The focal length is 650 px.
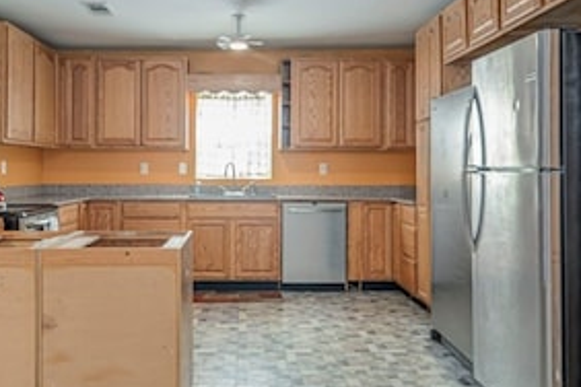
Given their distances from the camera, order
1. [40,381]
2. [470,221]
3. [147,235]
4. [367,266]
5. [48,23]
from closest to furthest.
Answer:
1. [40,381]
2. [147,235]
3. [470,221]
4. [48,23]
5. [367,266]

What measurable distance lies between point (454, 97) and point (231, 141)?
10.6ft

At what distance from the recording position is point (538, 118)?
2.78 m

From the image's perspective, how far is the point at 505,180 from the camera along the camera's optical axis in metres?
3.07

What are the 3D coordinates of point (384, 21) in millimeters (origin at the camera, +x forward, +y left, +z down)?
(5447, -760, -1428)

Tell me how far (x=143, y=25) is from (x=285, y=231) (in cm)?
225

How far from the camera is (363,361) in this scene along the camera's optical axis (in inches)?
157

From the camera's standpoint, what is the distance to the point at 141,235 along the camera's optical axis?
9.31 feet

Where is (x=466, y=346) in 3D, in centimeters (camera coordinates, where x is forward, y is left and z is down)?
(376, -97, 85)

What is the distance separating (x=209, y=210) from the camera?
6039mm

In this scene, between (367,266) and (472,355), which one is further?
(367,266)

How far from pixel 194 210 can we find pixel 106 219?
2.75ft

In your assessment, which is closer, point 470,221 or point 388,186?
point 470,221

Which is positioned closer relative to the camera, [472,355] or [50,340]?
[50,340]

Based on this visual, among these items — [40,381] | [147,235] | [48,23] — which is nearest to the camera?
[40,381]

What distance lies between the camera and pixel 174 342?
239 cm

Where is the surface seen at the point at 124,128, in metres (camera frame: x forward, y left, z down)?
(6.22, 1.62, -0.63)

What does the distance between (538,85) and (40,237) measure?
2.26 m

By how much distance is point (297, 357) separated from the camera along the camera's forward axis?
4.02 m

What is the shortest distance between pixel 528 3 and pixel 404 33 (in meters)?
2.69

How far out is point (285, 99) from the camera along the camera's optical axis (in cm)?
643

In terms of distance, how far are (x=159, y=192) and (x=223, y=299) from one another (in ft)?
4.69

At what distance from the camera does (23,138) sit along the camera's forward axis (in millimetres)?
5142
